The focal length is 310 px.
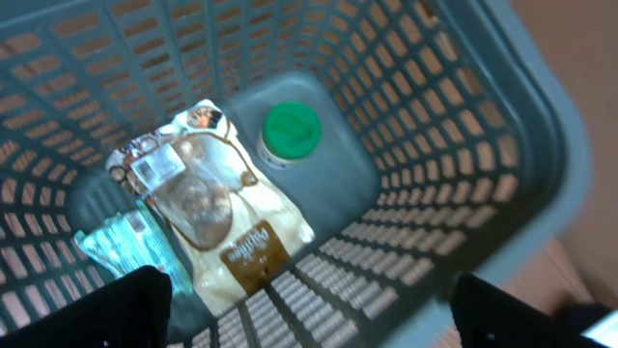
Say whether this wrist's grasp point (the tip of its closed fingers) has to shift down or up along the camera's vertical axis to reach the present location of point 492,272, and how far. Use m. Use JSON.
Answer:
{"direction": "down", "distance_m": 0.026}

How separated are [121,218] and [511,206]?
382mm

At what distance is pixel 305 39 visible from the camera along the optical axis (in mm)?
373

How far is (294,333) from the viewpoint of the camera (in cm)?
24.0

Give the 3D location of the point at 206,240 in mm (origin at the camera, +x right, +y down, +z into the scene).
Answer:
(-119, 74, 356)

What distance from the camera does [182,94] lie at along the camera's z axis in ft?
1.12

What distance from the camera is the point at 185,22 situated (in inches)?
9.93

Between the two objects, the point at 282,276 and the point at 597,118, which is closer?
the point at 282,276

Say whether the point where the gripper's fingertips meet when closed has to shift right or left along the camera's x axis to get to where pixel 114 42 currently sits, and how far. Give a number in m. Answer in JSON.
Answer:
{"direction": "left", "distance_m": 0.144}

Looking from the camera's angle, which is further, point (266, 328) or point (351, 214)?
point (351, 214)

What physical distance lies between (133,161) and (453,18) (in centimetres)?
35.2

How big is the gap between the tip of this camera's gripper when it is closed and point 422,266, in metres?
0.16

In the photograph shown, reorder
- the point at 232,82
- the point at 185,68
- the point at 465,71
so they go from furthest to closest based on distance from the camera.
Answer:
the point at 232,82 → the point at 185,68 → the point at 465,71

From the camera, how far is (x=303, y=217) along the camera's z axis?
1.352ft

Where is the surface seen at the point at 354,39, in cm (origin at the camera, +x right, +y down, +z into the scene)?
(4.9, -15.1, 34.7)

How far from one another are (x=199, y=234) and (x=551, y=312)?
0.58m

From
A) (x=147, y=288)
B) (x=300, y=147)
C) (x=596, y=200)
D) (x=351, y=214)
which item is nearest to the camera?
(x=147, y=288)

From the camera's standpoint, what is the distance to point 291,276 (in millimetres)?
355

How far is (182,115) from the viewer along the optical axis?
0.38 metres

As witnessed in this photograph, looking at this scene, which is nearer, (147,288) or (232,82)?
(147,288)

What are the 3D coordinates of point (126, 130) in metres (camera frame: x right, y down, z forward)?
(-0.200, -0.050, 0.340)

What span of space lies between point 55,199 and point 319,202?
0.979 ft

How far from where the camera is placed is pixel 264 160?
41.0cm

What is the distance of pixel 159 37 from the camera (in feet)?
0.82

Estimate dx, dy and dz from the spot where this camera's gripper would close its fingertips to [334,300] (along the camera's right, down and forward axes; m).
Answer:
(0.021, 0.068, 0.161)

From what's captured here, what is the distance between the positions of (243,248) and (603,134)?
52.5 centimetres

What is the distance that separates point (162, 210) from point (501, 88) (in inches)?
14.12
